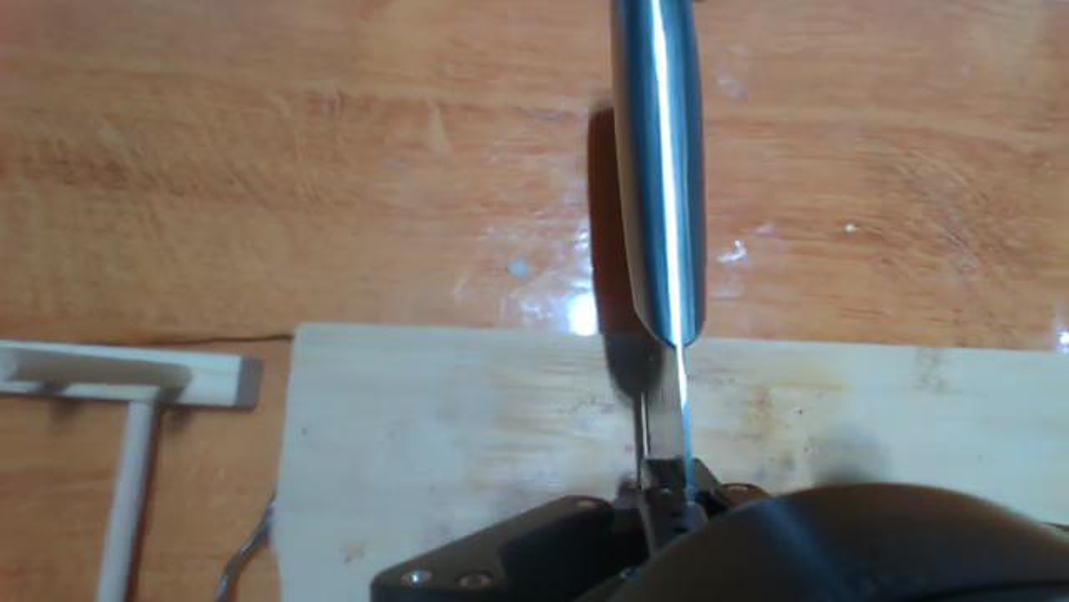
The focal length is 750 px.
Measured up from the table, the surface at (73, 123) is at 0 mm.
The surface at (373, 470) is 17 mm above the table.
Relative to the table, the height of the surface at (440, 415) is 16 mm.
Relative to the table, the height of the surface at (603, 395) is 15 mm.
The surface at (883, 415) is 16 mm above the table.
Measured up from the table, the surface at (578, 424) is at 16 mm.
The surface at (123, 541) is 16 mm above the table.
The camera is 293 mm above the table.
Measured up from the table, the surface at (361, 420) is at 16 mm.
